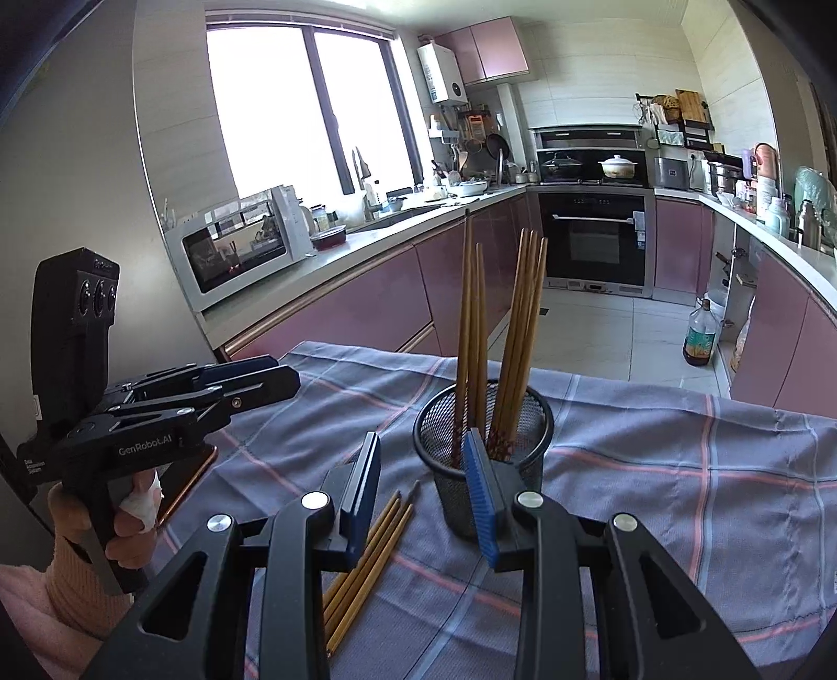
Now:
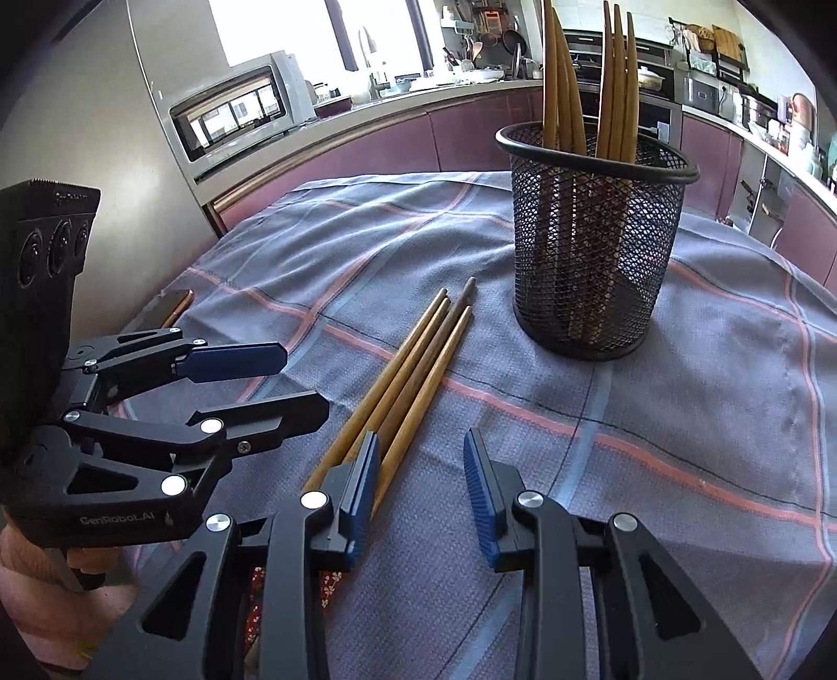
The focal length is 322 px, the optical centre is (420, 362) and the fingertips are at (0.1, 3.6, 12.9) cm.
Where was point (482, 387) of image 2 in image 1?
[414, 561]
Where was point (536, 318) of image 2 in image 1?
[452, 514]
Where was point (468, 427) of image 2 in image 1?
[405, 584]
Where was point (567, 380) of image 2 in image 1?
[464, 560]
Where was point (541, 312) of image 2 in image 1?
[455, 509]
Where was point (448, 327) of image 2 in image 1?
[397, 520]
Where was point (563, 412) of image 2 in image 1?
[459, 579]
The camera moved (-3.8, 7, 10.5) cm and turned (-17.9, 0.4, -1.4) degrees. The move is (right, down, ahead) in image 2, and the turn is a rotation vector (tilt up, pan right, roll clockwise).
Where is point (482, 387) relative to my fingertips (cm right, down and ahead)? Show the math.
In image 1: (414, 561)
Lens distortion: noticeable, but triangulation still works here
With the camera's turn undone = (414, 561) rotated by (17.9, -0.4, 1.4) degrees = (409, 441)
Disparity in x = 409 − 482 = -73 px
Pixels from centre = 409 − 420 = -11 px
Depth = (focal length × move right − pixels from centre × move ahead) / disparity = (322 × (-3.8) − (-11) × 10.5) / (-73) = (-1223.6 − (-115.5)) / (-73) = -1108.1 / (-73) = 15.2 cm
Right of the camera = (x − centre x) × depth / focal length = (482 − 420) × 15.2 / 322 = 2.9 cm
Down from the camera = (y − centre y) × depth / focal length = (387 − 362) × 15.2 / 322 = 1.2 cm
From the fingertips = (right, down, depth) − fingertips = (2.9, 1.2, 15.2) − (0.1, 3.6, 12.9) = (2.8, -2.4, 2.3) cm
Would closing now pinch that exact spot? no
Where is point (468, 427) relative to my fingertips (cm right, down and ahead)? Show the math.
In image 1: (405, 584)
Lens distortion: too large to triangulate
Estimated depth ≈ 13.6 cm
Right of the camera = (x − centre x) × depth / focal length = (468 − 420) × 13.6 / 322 = 2.0 cm
Down from the camera = (y − centre y) × depth / focal length = (427 − 362) × 13.6 / 322 = 2.7 cm
From the fingertips = (right, down, depth) − fingertips = (2.0, 2.7, 13.6) − (0.1, 3.6, 12.9) = (1.9, -0.9, 0.7) cm
Would closing now pinch that exact spot? maybe
